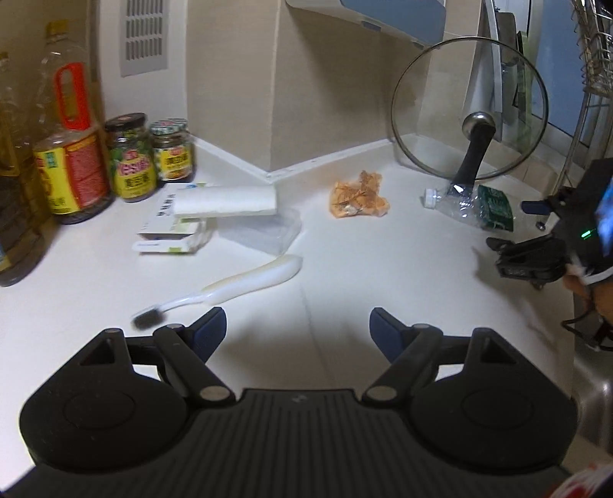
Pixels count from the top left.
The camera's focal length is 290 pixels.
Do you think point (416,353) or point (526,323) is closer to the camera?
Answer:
point (416,353)
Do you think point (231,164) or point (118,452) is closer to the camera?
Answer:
point (118,452)
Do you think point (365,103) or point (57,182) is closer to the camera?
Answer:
point (57,182)
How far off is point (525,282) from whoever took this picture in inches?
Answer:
12.4
